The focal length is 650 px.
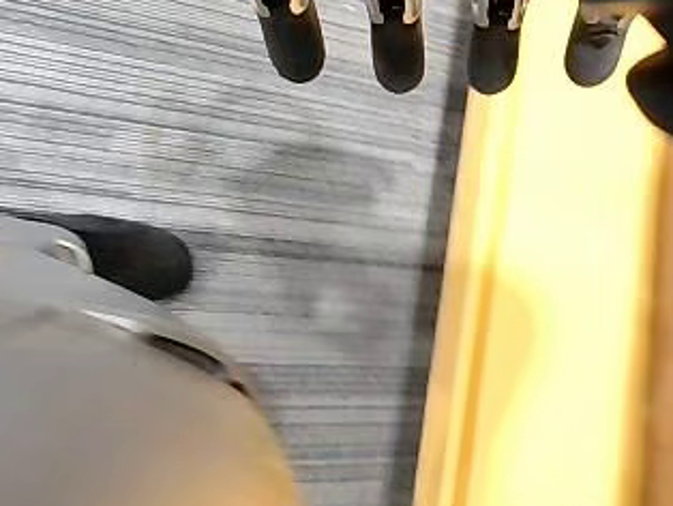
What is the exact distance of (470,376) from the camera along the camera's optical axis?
436 millimetres

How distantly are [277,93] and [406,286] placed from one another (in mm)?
210

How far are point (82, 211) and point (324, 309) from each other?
20.7 cm

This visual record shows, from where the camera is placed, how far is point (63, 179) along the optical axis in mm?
544

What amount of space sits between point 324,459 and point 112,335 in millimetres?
420

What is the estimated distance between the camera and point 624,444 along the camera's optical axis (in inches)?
17.83

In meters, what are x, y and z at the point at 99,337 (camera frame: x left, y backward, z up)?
(0.068, -0.212, -0.024)

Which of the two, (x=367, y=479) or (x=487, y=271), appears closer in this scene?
(x=487, y=271)

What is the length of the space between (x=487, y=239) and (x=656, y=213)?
139 mm

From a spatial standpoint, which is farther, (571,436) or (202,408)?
(571,436)

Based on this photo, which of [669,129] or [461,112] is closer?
[669,129]

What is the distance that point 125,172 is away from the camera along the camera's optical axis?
1.809 feet

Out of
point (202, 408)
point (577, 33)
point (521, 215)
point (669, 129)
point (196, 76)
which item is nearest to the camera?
point (669, 129)

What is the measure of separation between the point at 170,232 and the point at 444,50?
0.295m

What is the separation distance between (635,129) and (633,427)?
22.0 centimetres

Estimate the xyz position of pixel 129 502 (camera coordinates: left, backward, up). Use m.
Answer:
(0.039, -0.145, -0.049)

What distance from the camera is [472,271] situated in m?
0.441

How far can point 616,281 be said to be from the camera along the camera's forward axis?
1.471 ft

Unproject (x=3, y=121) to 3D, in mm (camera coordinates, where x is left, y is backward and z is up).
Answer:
(245, -534, 102)

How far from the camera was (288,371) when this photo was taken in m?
0.590

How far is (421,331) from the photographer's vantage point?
61.4 cm

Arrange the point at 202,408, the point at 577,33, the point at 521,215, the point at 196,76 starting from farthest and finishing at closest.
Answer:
the point at 196,76, the point at 521,215, the point at 202,408, the point at 577,33

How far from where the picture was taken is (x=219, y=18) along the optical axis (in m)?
0.555
